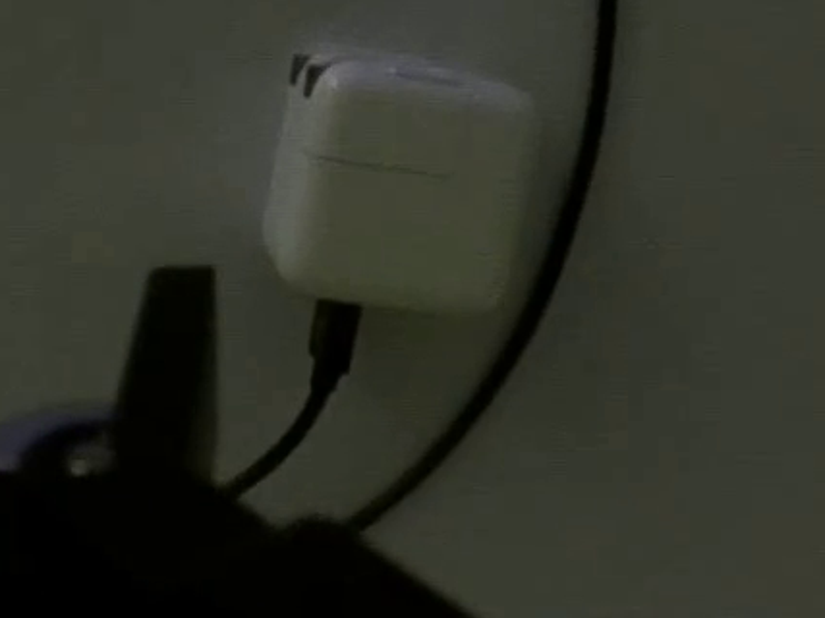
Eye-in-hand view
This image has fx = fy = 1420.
<question>Am I right that the white charger block @ 404,132 is wider than 3 cm? (Y/N)</question>
<answer>Y</answer>
